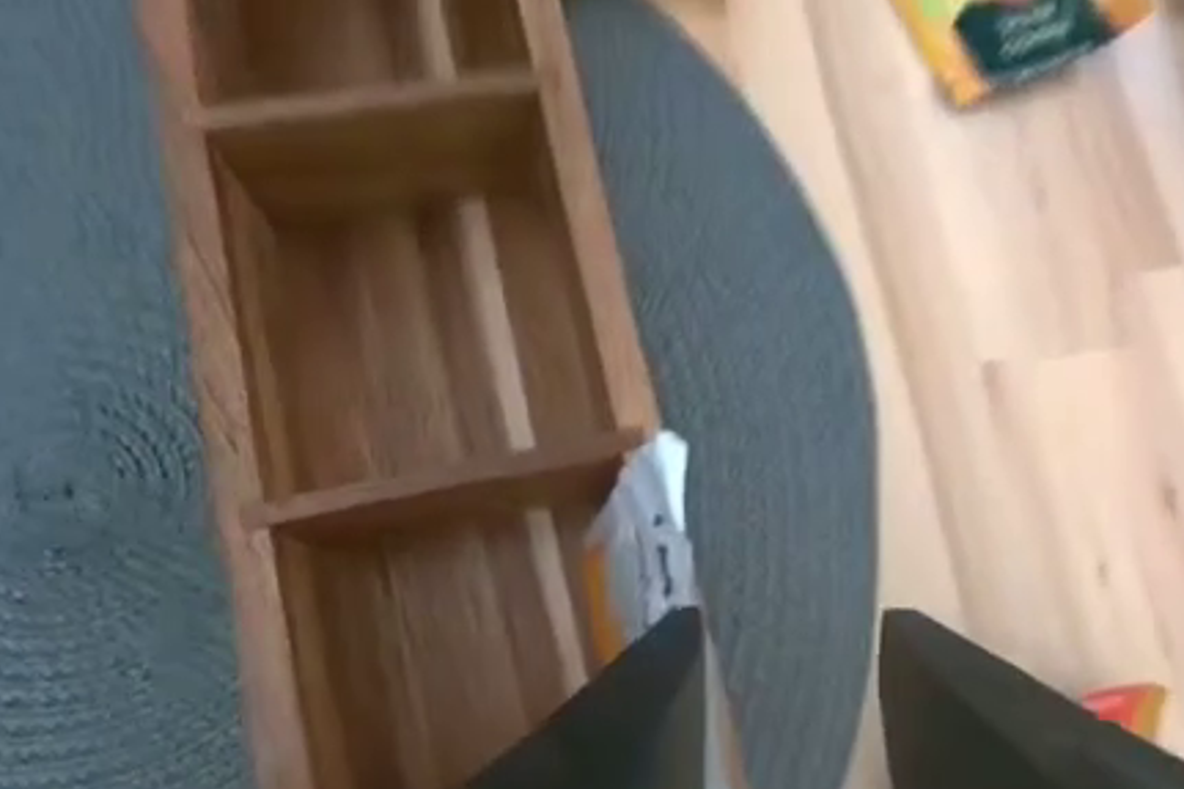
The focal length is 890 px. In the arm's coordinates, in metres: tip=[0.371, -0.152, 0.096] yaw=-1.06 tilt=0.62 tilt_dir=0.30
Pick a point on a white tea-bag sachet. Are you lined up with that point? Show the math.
White tea-bag sachet: at (652, 578)
Going straight down, the gripper lands at: (696, 680)
Offset right in the image ≈ -0.017 m
Offset up in the image ≈ 0.012 m
Image right, in the arm's axes = (cos(yaw), sin(yaw)) = (cos(-1.06), sin(-1.06)) = (0.489, -0.872)
Image up, in the arm's axes = (-sin(yaw), cos(yaw)) = (0.872, 0.489)
Move = offset right * image right + offset up * image up = -0.017 * (0.489, -0.872) + 0.012 * (0.872, 0.489) = (0.002, 0.021) m
Goal = tip + move = (0.371, -0.152) + (0.002, 0.021) = (0.373, -0.131) m
Length of the move = sqrt(0.002^2 + 0.021^2) = 0.021 m
Lined up (within 0.02 m)? 0.021 >= 0.02, so no
